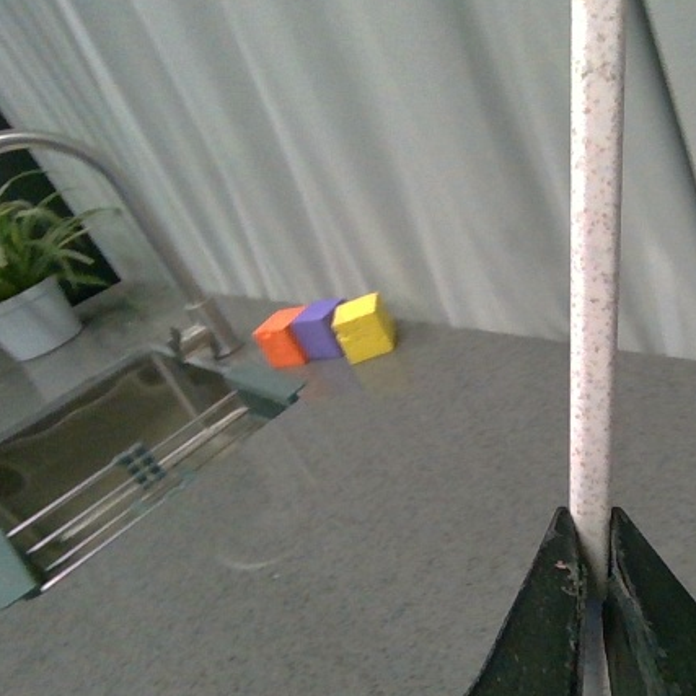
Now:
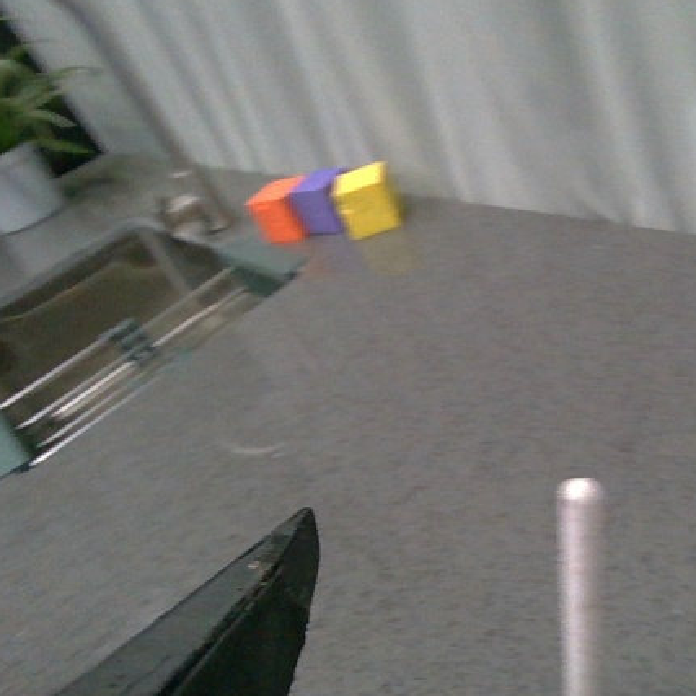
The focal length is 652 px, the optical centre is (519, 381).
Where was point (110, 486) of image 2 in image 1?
[116, 610]
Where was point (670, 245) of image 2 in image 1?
[638, 366]
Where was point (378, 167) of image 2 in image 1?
[374, 297]
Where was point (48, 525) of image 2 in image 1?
[54, 651]
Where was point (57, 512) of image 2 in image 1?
[64, 637]
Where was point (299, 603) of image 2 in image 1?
on the gripper
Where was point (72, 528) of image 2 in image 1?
[78, 654]
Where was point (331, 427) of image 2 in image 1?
[328, 547]
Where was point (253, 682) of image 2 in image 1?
on the gripper
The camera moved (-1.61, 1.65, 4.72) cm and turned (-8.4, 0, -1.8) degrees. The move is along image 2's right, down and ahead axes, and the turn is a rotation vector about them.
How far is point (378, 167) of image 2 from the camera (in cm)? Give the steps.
Same point in image 1: (374, 297)
Lens distortion: small
Corrected for the turn = (374, 297) rotated by (8.4, 0, 1.8) degrees = (374, 193)
Disparity in y = 193 - 167 = 26 px
Pixels from centre = 193 - 381 = -188 px
Depth = (focal length × move down - pixels from centre × move ahead) / disparity = (652 × 1.65 - (-188) × 4.72) / 26 = (1075.8 - (-887.36)) / 26 = 1963.16 / 26 = 75.5 cm
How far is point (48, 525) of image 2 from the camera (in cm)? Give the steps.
Same point in image 1: (54, 651)
Lens distortion: small
Corrected for the turn = (54, 651) rotated by (8.4, 0, 1.8) degrees = (69, 531)
Disparity in x = 69 - 48 = 21 px
Pixels from centre = 69 - 519 = -450 px
Depth = (focal length × move right - pixels from centre × move ahead) / disparity = (652 × (-1.61) - (-450) × 4.72) / 21 = (-1049.72 - (-2124)) / 21 = 1074.28 / 21 = 51.2 cm
